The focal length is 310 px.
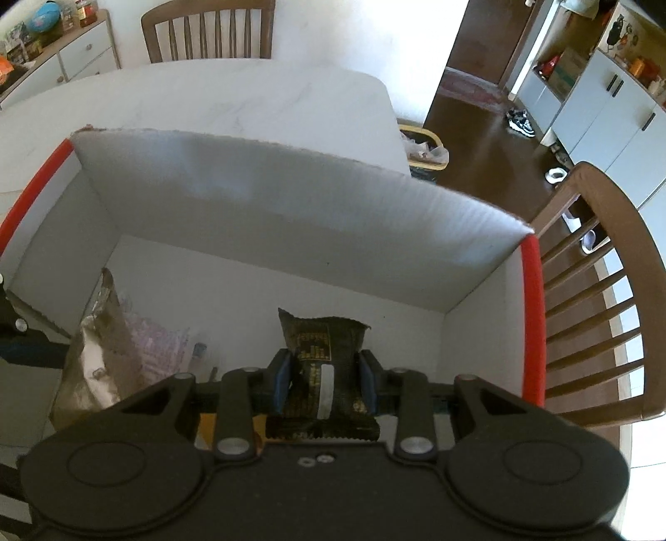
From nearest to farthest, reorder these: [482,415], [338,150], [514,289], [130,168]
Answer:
[482,415], [514,289], [130,168], [338,150]

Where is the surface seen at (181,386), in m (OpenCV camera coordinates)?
(-0.042, 0.029, 0.079)

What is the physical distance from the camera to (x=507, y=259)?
14.2 cm

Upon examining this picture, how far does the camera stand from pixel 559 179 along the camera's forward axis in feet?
4.956

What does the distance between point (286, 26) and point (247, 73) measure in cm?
71.3

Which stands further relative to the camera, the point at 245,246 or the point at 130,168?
the point at 245,246

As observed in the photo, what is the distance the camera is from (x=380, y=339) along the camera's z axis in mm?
205

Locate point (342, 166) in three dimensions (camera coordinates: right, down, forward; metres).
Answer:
(0.007, -0.051, 0.128)

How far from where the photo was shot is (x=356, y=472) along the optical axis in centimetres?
5.0

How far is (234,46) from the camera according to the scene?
0.806 m

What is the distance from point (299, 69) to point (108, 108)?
28.8 cm

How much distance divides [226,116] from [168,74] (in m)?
0.190

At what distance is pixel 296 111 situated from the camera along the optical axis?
1.039 ft

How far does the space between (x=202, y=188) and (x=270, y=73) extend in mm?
313

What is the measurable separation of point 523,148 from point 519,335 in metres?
2.279

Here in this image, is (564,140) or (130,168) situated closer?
(130,168)

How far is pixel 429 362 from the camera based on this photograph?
0.659ft

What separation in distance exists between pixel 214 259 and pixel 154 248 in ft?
0.181

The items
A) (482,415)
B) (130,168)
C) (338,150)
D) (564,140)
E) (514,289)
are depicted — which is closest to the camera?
(482,415)

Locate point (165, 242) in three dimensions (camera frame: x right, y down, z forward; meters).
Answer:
(-0.127, -0.034, 0.220)

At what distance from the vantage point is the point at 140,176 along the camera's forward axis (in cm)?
15.6

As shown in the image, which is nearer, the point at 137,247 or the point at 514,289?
the point at 514,289

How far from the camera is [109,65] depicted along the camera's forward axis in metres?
0.761
